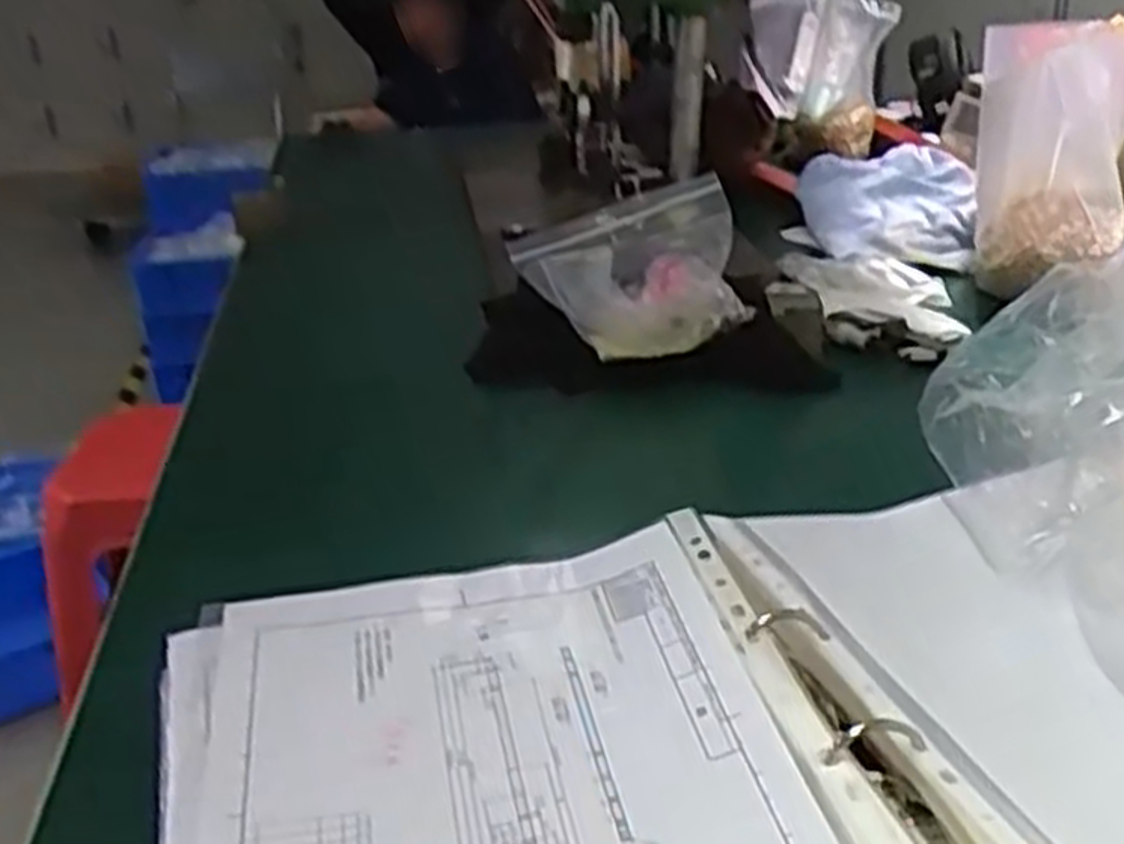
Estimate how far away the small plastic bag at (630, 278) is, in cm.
85.0
